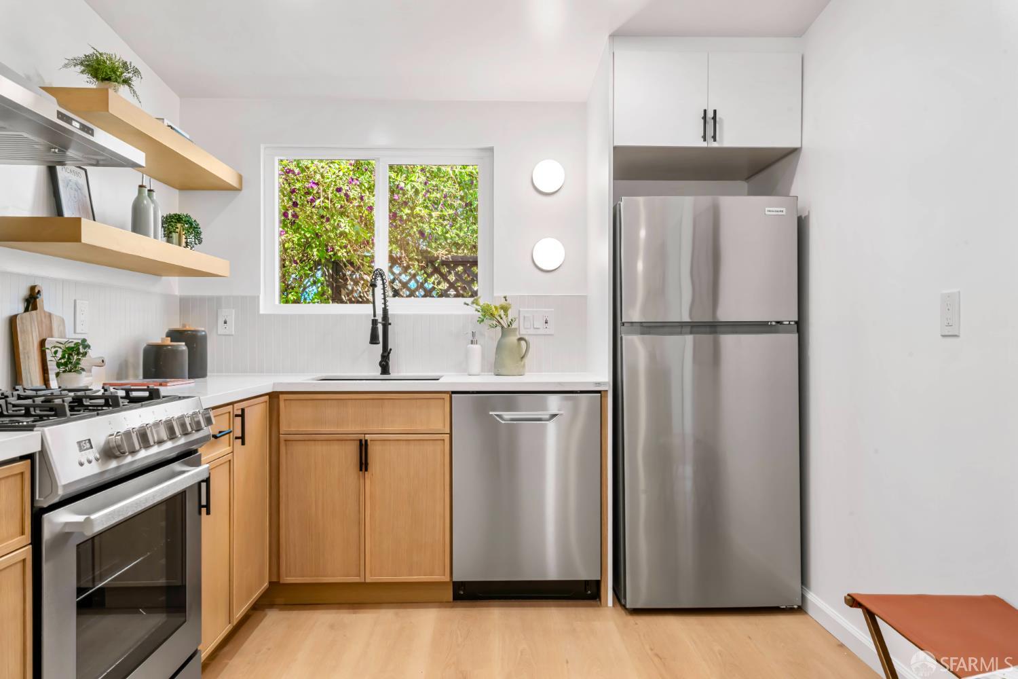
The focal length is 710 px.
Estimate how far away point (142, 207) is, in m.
2.82
